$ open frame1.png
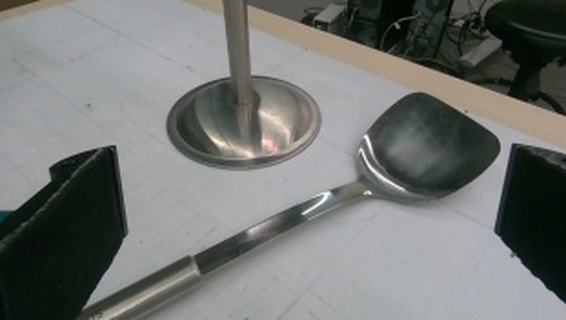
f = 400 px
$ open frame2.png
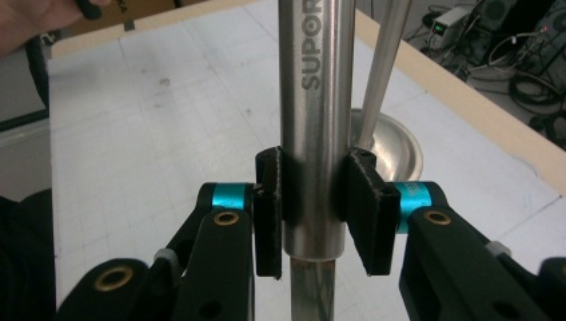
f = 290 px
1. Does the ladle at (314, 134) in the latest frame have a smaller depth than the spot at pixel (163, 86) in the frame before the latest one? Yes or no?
yes
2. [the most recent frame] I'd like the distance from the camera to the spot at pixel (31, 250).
14.4in
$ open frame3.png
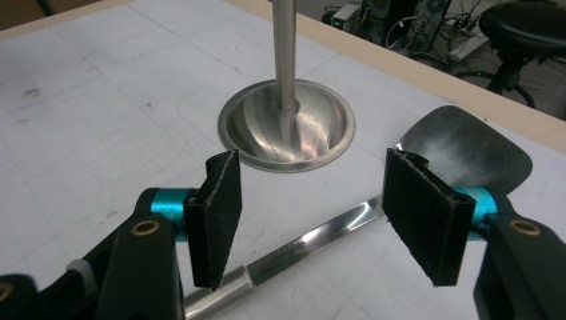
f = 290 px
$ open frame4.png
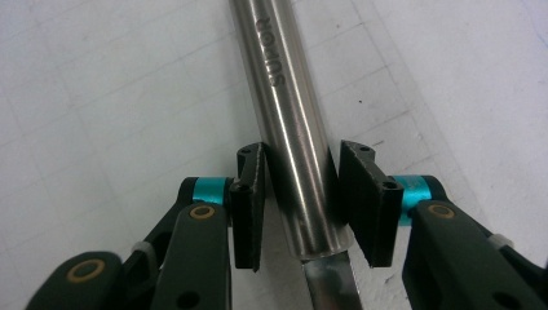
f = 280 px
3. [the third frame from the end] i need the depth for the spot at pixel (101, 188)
13.5in
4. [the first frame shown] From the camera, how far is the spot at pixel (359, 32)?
69.4in
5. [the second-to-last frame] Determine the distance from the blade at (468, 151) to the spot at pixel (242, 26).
14.9in
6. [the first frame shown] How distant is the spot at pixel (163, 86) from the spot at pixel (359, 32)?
59.2in
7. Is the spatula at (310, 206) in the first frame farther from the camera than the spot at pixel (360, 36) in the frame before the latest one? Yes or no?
no
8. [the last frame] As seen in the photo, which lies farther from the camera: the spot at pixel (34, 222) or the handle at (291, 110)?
the spot at pixel (34, 222)
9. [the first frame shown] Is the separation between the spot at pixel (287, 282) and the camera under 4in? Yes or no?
no
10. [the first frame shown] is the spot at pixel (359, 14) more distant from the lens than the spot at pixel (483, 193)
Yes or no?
yes
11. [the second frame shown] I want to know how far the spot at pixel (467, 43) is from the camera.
58.9in
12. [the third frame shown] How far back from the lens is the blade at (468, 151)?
9.9in
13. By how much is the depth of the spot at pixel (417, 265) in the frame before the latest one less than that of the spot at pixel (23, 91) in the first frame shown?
8.0in
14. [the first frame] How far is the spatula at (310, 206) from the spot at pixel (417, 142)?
4.4in
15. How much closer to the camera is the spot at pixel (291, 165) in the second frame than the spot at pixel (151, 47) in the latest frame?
0.9in
